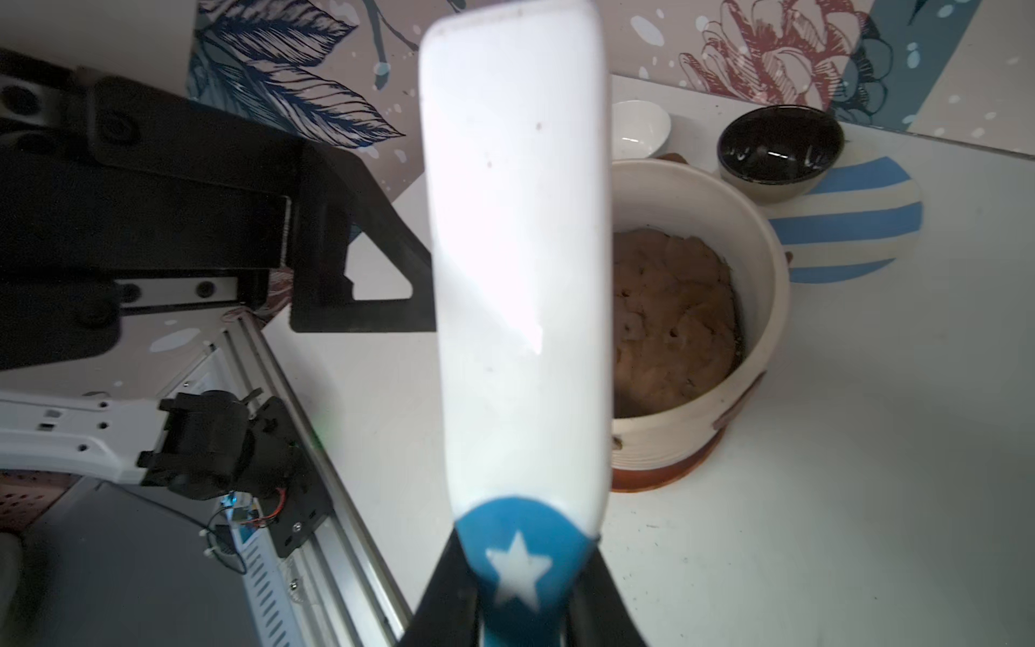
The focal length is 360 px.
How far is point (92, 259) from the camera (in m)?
0.096
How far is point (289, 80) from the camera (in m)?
0.538
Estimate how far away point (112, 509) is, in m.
0.520
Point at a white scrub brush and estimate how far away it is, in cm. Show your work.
Pixel: (515, 252)
Edge pixels: (435, 327), (611, 320)
Span in the image = √((611 - 435)² + (327 - 320)²) = 176 px
Actual span ≈ 3.4 cm
Distance = focal length × actual span / span in the image = 360 × 3.4 / 176 = 7.0 cm
